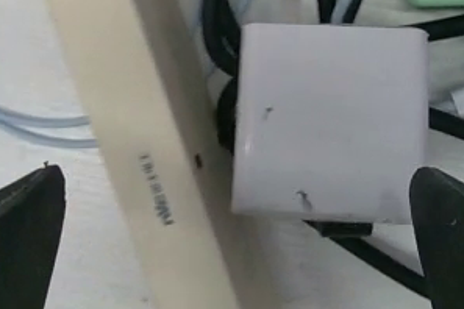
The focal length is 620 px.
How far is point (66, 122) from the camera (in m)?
0.249
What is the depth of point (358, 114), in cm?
17.3
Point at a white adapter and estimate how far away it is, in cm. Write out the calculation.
Location: (331, 106)
Opposite edges: (327, 221), (335, 26)
Apparent span = sqrt((335 - 327)^2 + (221 - 26)^2) = 195 px
Real span: about 5.6 cm
Distance = focal length * real span / apparent span = 620 * 5.6 / 195 = 17.8 cm
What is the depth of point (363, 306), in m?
0.240
